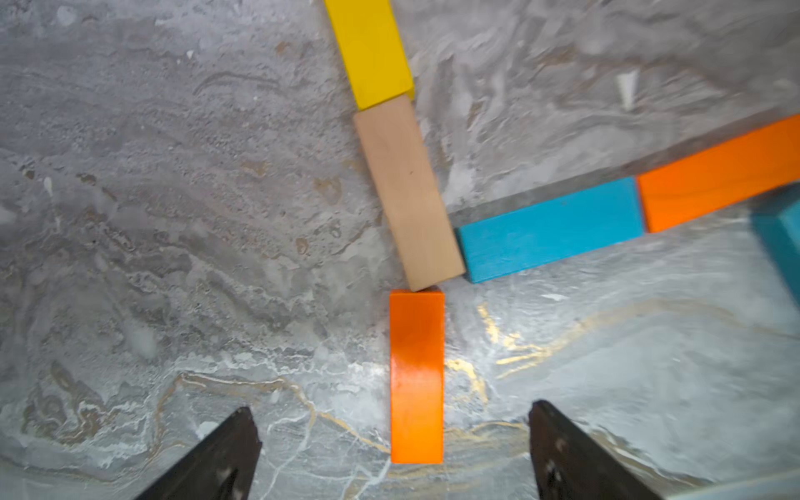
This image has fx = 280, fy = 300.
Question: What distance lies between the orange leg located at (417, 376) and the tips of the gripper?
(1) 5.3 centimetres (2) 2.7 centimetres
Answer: 1

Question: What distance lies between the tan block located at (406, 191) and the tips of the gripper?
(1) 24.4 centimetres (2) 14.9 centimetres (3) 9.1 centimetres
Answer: 3

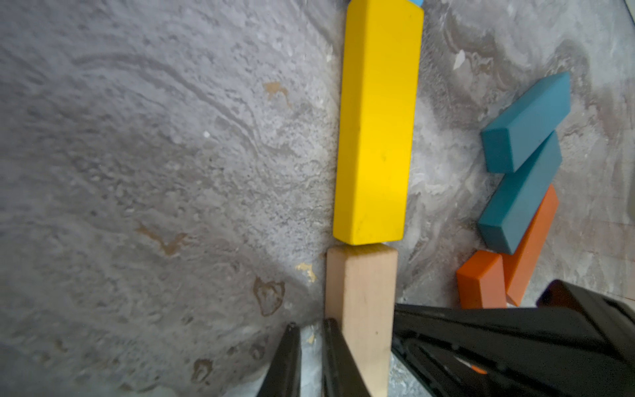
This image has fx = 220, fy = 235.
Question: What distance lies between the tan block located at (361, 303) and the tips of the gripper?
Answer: 2.4 centimetres

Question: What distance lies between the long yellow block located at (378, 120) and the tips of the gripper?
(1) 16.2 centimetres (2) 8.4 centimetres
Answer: 2

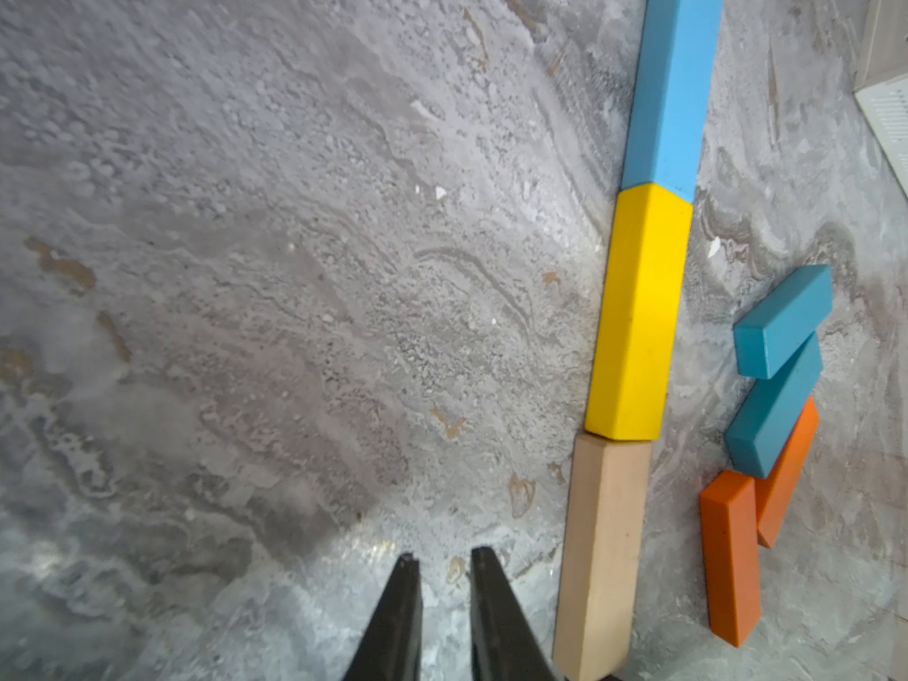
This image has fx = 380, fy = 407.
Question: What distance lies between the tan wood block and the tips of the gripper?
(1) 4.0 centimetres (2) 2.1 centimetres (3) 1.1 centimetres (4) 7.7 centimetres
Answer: 4

